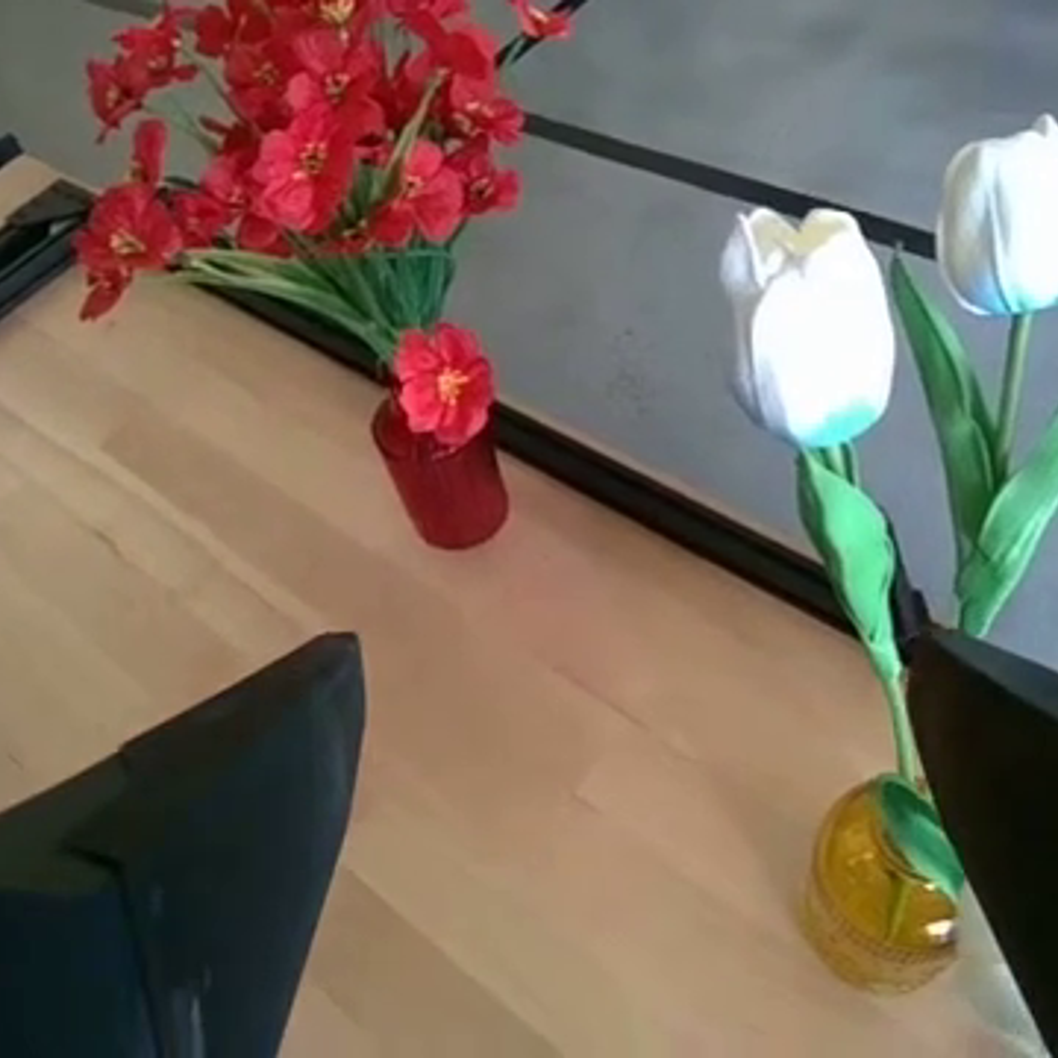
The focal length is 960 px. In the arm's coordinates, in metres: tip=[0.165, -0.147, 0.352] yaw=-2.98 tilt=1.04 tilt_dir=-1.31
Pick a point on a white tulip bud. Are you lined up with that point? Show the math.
White tulip bud: pixel (1015, 210)
Going straight down, the gripper lands: below the image
Offset right in the image ≈ 0.101 m
Offset up in the image ≈ 0.156 m
Image right, in the arm's axes = (cos(yaw), sin(yaw)) = (cos(-2.98), sin(-2.98)) = (-0.987, -0.161)
Image up, in the arm's axes = (-sin(yaw), cos(yaw)) = (0.161, -0.987)
Move = offset right × image right + offset up × image up = 0.101 × (-0.987, -0.161) + 0.156 × (0.161, -0.987) = (-0.075, -0.170) m
New position = tip + move = (0.165, -0.147) + (-0.075, -0.170) = (0.090, -0.317) m
Distance to move = √((-0.075)² + (-0.170)²) = 0.186 m
Lined up (within 0.02 m)? 0.186 ≥ 0.02, so no
